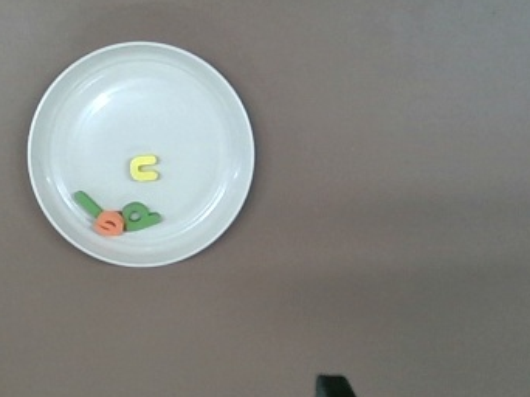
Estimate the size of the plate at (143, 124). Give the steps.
True size: about 19.7 cm
Edge pixels: (28, 154), (253, 154)
Size in the image = 253 - 28 = 225 px
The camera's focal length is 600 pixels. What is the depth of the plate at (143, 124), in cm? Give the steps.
Distance = focal length * true size / size in the image = 600 * 19.7 / 225 = 52.5 cm
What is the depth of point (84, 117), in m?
0.540
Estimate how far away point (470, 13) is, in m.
0.540
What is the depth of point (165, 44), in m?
0.512
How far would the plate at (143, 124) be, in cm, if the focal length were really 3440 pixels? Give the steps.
Distance = focal length * true size / size in the image = 3440 * 19.7 / 225 = 301.2 cm
